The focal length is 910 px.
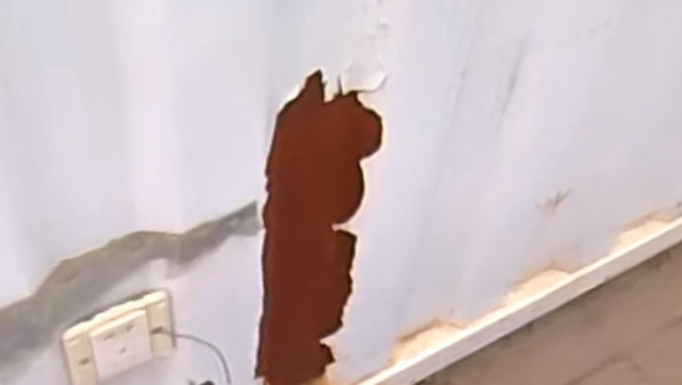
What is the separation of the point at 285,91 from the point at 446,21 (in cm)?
12.2

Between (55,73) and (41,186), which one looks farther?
(41,186)

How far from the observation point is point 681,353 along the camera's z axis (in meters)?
1.46

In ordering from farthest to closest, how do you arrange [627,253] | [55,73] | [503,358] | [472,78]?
[503,358]
[627,253]
[472,78]
[55,73]

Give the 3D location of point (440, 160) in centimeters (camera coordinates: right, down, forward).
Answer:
(8.5, -2.7, 78.3)

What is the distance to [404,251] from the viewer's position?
86.4 cm

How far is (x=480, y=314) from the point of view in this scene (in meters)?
1.07

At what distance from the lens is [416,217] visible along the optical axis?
83.1cm

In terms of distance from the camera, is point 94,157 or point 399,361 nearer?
point 94,157

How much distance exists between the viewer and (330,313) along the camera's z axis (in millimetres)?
857

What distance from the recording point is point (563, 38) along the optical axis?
0.76 meters

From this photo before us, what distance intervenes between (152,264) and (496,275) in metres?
0.49

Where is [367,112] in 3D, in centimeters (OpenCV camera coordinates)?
(1.9, -5.8, 66.7)

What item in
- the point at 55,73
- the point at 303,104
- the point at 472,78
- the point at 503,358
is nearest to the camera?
the point at 55,73

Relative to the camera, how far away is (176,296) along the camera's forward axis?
690 mm

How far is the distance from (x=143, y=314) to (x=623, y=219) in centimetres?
65.2

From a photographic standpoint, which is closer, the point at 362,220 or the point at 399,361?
the point at 362,220

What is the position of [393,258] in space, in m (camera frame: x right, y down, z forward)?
(0.049, 0.061, 0.854)

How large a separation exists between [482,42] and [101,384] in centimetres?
39.7

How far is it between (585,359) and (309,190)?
0.82 meters

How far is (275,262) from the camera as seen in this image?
74.3cm

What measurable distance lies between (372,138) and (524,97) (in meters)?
0.18

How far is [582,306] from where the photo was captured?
141.1 cm
